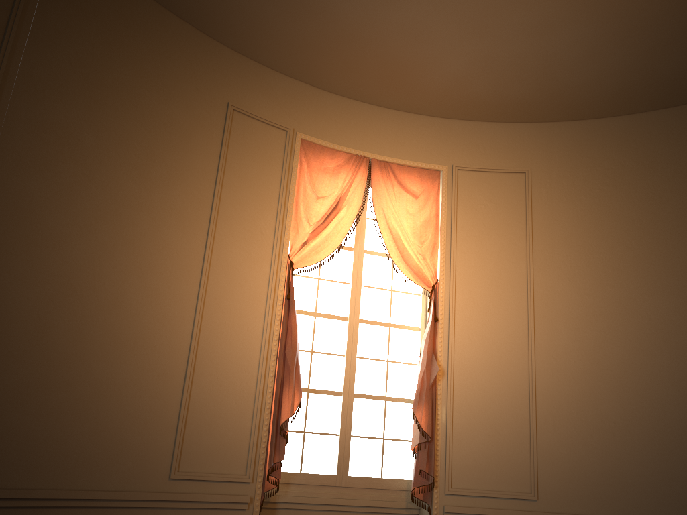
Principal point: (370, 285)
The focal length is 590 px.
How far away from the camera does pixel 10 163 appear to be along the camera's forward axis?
3.32 m

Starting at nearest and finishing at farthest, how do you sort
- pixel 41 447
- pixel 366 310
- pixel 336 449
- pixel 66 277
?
pixel 41 447 < pixel 66 277 < pixel 336 449 < pixel 366 310

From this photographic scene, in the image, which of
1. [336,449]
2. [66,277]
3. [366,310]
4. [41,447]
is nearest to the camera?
[41,447]

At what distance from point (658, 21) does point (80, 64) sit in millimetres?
3942

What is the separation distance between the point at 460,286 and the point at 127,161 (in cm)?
275

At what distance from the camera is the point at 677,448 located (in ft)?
14.3

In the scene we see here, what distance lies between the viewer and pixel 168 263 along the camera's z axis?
13.4ft

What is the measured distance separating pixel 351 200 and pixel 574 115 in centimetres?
218

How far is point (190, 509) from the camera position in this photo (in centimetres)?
386

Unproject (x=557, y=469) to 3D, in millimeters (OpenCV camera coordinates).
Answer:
(1431, 1411, 4557)

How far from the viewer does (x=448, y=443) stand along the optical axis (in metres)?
4.62

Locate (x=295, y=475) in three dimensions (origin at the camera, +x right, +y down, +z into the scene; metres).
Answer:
(-0.57, 1.44, 4.48)

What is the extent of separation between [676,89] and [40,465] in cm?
534

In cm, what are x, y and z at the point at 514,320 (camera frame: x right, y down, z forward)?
(119, 29, 495)

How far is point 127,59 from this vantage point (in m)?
4.08

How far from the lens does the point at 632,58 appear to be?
4.60 meters

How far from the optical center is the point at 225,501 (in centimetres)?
396

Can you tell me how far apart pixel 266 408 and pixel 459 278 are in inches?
76.5

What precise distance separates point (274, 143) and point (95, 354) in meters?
2.19

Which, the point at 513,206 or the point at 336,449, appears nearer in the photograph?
the point at 336,449

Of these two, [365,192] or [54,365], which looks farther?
[365,192]

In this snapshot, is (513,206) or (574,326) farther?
(513,206)

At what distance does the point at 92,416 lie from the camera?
3551 millimetres
